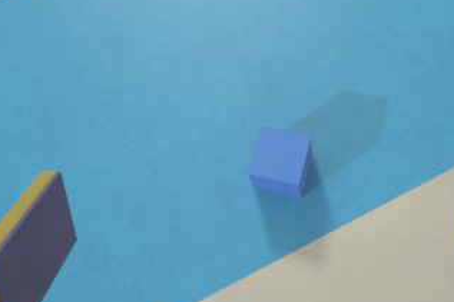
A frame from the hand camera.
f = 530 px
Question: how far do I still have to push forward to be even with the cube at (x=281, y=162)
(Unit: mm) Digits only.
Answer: 132

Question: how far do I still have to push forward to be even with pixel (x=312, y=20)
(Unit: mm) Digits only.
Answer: 227

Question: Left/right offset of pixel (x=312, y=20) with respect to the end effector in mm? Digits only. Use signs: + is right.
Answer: 16

